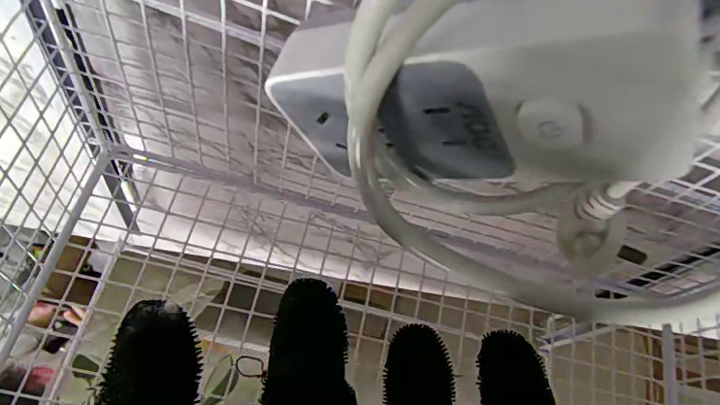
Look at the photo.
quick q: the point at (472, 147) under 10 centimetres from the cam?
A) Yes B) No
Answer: B) No
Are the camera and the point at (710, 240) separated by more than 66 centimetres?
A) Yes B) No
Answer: B) No
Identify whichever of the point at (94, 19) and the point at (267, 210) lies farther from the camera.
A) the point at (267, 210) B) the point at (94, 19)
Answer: A) the point at (267, 210)
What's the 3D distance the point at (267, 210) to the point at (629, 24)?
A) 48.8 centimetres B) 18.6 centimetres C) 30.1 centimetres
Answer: C) 30.1 centimetres
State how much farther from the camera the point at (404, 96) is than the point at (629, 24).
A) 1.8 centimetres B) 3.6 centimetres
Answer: B) 3.6 centimetres
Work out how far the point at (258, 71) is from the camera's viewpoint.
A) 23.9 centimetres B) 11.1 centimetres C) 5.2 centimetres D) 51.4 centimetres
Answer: A) 23.9 centimetres
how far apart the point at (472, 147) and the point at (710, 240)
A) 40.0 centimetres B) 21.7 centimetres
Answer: B) 21.7 centimetres
